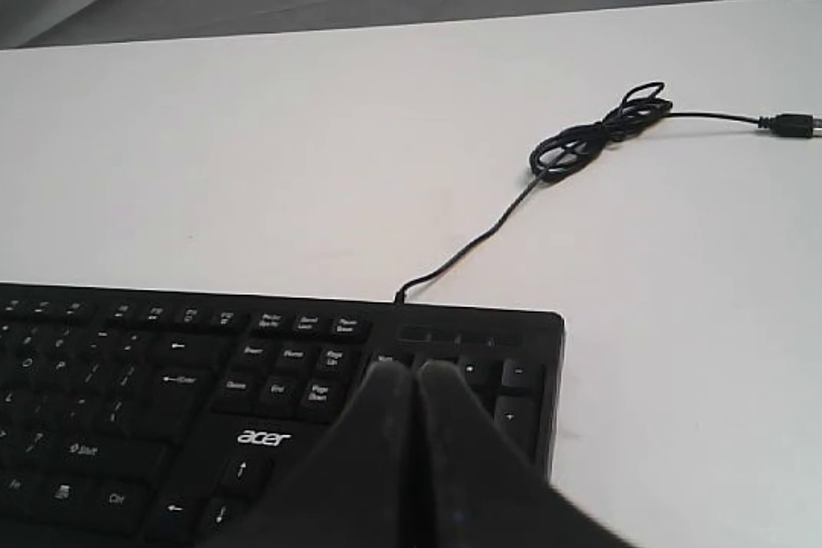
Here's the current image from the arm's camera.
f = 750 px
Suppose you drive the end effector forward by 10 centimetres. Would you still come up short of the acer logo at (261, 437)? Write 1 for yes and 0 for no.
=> 1
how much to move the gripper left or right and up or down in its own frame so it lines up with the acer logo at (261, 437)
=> You'd move 6 centimetres to the left and 11 centimetres down.
